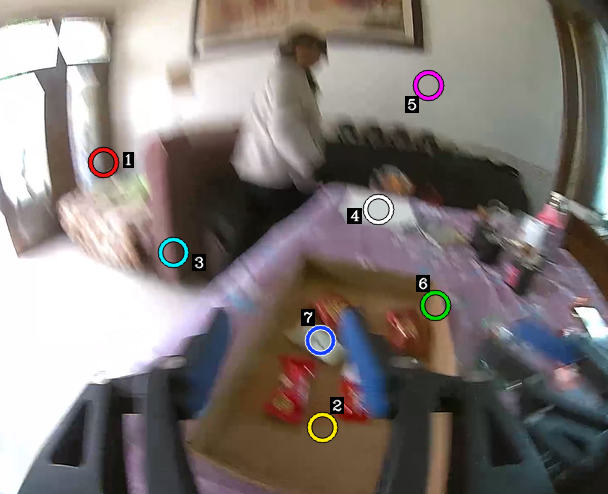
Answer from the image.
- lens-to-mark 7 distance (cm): 25.3
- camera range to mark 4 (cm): 64.3
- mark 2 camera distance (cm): 18.2
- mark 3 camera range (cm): 127.7
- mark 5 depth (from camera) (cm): 131.1
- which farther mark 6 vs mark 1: mark 1
